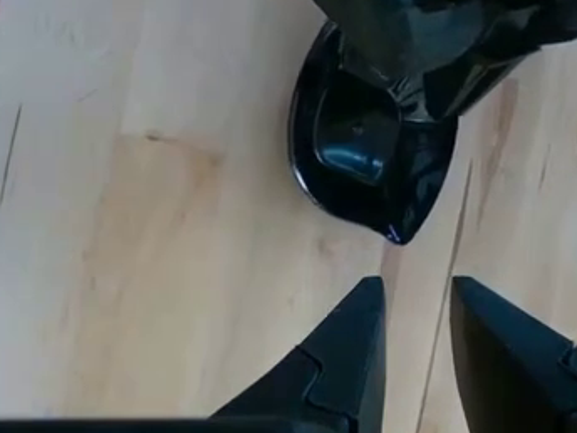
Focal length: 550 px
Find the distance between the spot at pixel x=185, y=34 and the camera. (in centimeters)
23.2
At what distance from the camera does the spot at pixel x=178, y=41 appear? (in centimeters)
23.1
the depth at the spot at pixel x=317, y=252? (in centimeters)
26.3
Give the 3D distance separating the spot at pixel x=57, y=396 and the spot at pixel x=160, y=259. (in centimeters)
6.6
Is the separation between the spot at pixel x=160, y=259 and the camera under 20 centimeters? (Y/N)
N
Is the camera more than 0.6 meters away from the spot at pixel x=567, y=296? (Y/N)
N
